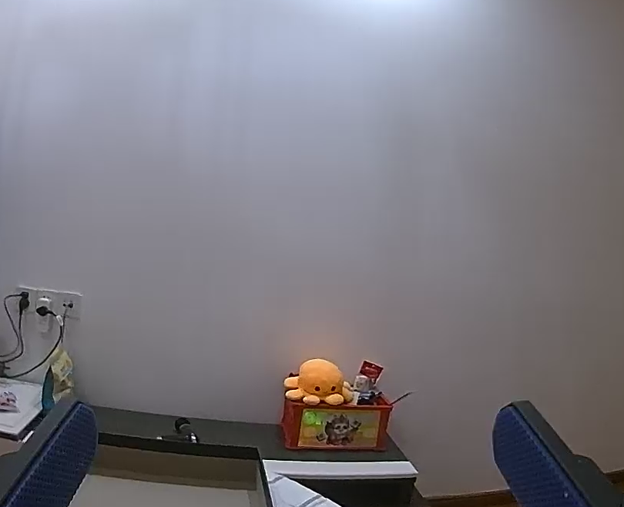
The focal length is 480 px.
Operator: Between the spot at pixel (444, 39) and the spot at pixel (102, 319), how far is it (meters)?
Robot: Around 1.599 meters, point to point.
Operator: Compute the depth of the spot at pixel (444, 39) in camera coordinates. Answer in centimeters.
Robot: Its depth is about 164.1 centimeters.
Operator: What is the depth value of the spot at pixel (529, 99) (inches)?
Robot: It's roughly 67.4 inches from the lens.
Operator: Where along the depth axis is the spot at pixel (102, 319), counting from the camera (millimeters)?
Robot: The depth is 1461 millimeters.
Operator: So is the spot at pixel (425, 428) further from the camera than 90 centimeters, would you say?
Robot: yes
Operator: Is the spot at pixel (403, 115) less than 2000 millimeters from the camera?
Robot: yes
